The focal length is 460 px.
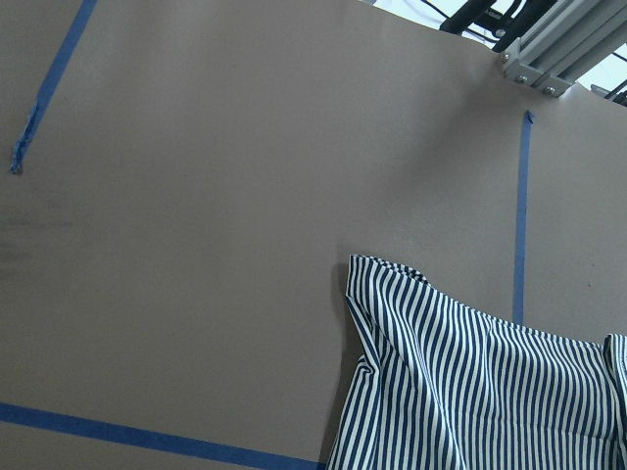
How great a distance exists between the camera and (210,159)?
1.142 ft

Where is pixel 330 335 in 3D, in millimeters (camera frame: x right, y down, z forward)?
(12, 72, 335)

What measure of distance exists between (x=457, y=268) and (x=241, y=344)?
18.7 cm

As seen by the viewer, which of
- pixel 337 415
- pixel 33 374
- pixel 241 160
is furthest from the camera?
pixel 241 160

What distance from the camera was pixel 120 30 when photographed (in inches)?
14.12

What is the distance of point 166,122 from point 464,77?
0.28 metres

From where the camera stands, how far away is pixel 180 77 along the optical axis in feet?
1.19

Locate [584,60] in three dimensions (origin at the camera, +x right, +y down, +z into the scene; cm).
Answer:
(24.6, -16.2, 41.3)

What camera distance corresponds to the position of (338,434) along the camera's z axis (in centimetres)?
31.4

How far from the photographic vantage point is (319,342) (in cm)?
33.1

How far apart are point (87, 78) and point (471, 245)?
0.33 metres

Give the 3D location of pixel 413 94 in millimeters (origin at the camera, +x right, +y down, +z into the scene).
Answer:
(92, -131, 418)

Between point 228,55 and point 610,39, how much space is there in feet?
1.07

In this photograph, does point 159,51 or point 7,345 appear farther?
point 159,51

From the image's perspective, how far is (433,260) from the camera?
0.38m

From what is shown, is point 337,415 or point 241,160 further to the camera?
point 241,160

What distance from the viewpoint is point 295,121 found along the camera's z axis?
378mm

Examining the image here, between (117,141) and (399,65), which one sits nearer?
(117,141)

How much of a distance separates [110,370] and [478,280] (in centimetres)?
28.7

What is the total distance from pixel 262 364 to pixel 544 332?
0.787 feet

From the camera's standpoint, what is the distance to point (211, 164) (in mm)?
347

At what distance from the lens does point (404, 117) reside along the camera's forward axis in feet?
1.34

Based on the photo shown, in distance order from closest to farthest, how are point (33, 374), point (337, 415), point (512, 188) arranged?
point (33, 374) → point (337, 415) → point (512, 188)
